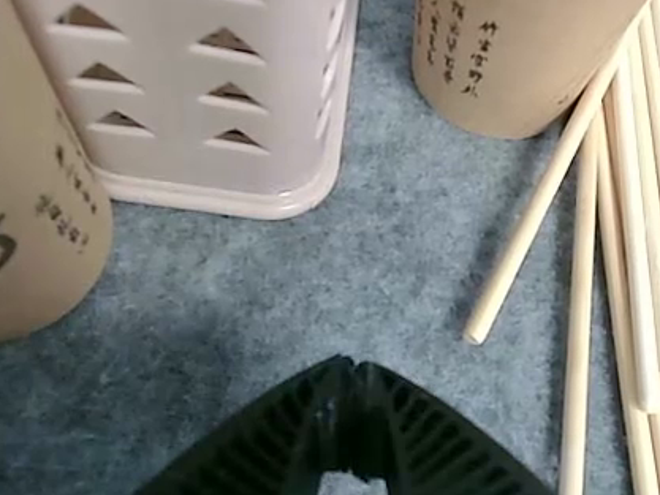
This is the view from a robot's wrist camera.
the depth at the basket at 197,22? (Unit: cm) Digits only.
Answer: 13.0
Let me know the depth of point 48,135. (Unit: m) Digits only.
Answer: 0.130
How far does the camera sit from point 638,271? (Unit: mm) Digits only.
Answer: 178
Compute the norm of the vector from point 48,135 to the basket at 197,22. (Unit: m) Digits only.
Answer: 0.032
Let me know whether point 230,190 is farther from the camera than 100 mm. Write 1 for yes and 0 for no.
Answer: 1
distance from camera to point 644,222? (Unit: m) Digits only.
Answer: 0.188
